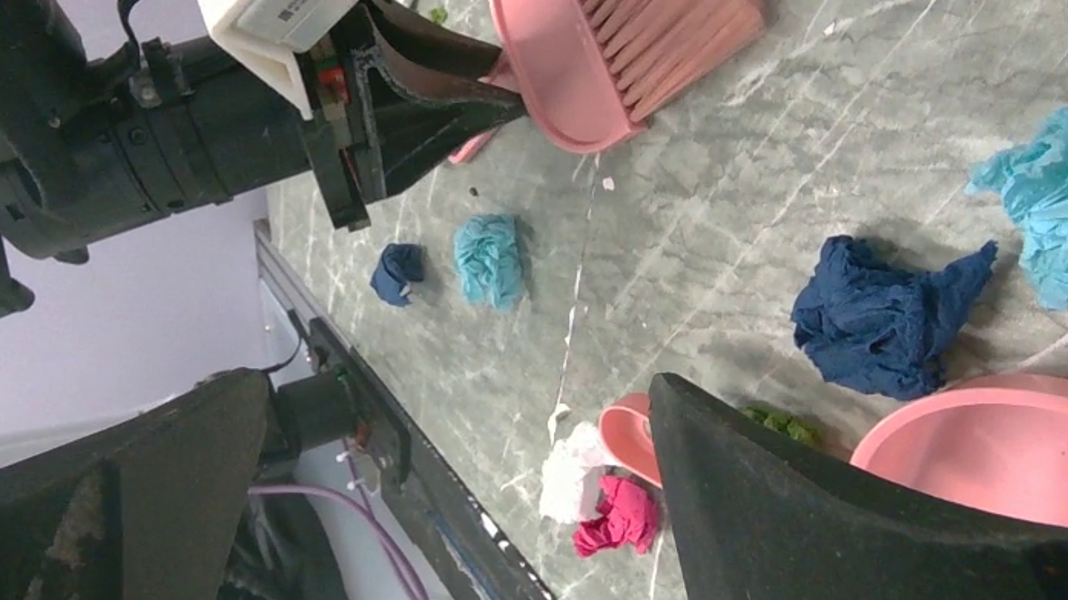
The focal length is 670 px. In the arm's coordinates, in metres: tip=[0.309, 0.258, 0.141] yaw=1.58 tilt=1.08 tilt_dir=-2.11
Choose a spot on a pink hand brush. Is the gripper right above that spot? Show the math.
Pink hand brush: pixel (623, 9)
Going straight down, the gripper lands at: (807, 276)
Error right in the picture ≈ -0.081 m
Error up in the picture ≈ 0.079 m
Picture right, in the arm's axes = (cos(yaw), sin(yaw)) = (cos(1.58), sin(1.58)) = (-0.009, 1.000)
Picture up, in the arm's axes = (-sin(yaw), cos(yaw)) = (-1.000, -0.009)
Move = error right · picture right + error up · picture up = -0.081 · (-0.009, 1.000) + 0.079 · (-1.000, -0.009) = (-0.078, -0.082) m
New position = tip + move = (0.309, 0.258) + (-0.078, -0.082) = (0.231, 0.176) m
Distance to move = √((-0.078)² + (-0.082)²) = 0.113 m
Lined up (within 0.02 m)? 0.113 ≥ 0.02, so no
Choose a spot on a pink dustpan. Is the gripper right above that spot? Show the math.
Pink dustpan: pixel (1002, 444)
Going straight down, the gripper lands at: (807, 276)
Error right in the picture ≈ 0.062 m
Error up in the picture ≈ -0.028 m
Picture right, in the arm's axes = (cos(yaw), sin(yaw)) = (cos(1.58), sin(1.58)) = (-0.009, 1.000)
Picture up, in the arm's axes = (-sin(yaw), cos(yaw)) = (-1.000, -0.009)
Move = error right · picture right + error up · picture up = 0.062 · (-0.009, 1.000) + (-0.028) · (-1.000, -0.009) = (0.027, 0.062) m
New position = tip + move = (0.309, 0.258) + (0.027, 0.062) = (0.336, 0.320) m
Distance to move = √(0.027² + 0.062²) = 0.068 m
Lined up (within 0.02 m)? 0.068 ≥ 0.02, so no
